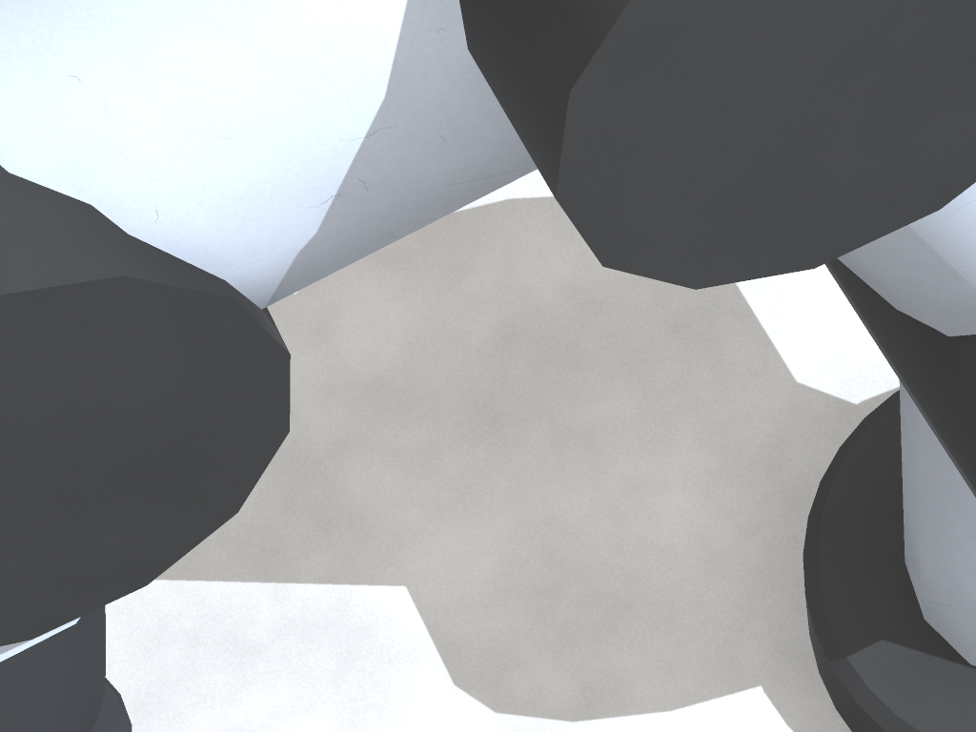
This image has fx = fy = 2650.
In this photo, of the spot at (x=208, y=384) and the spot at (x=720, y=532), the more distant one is the spot at (x=720, y=532).
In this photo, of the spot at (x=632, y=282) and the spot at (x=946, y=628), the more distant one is the spot at (x=632, y=282).
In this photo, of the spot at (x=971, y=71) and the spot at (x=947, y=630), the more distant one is the spot at (x=947, y=630).
